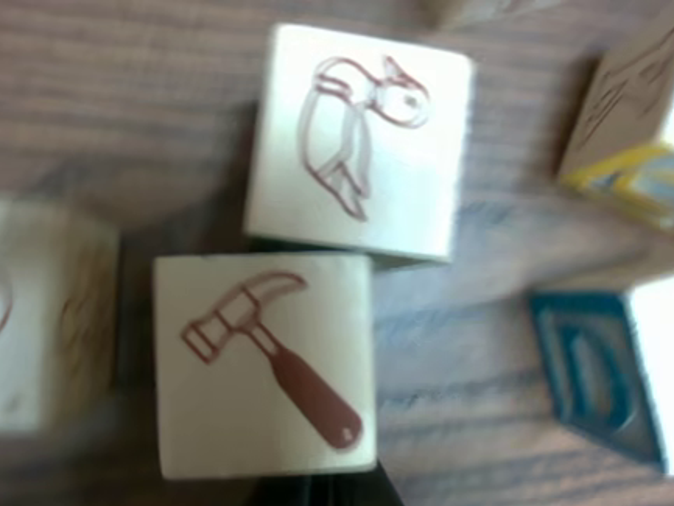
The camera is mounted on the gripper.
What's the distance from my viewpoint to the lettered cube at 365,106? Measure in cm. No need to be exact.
around 7 cm

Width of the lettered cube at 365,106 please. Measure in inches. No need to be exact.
around 1 in

